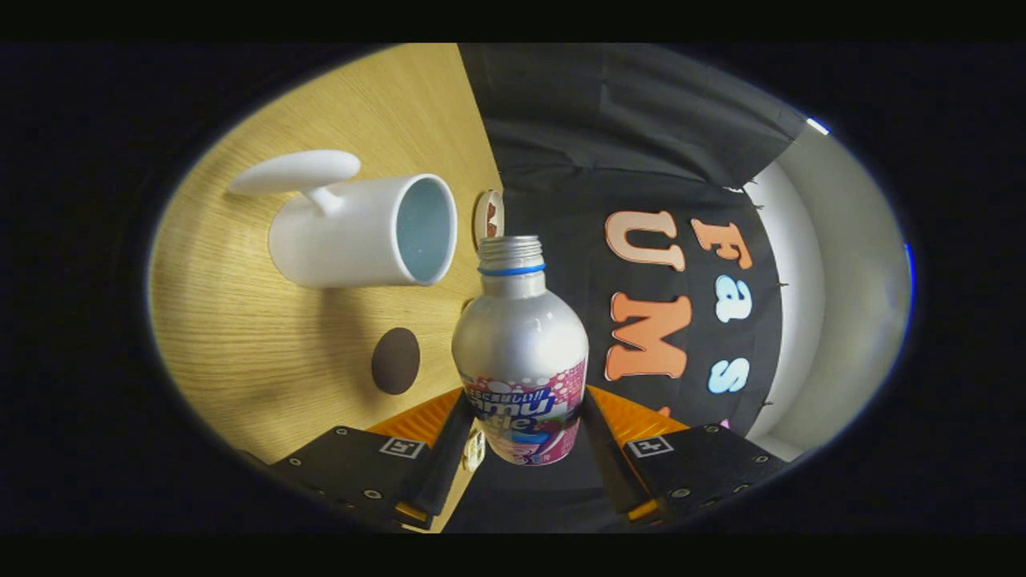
Input: Find a bottle. Give the pixel, then the depth in inches.
Output: (519, 353), 4 inches
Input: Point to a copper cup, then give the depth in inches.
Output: No copper cup in view, so I can't say.
Input: Do you have the cup in sight?
Output: Yes.
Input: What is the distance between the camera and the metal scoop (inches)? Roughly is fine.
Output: I can't answer that: there isn't a metal scoop in the photo.
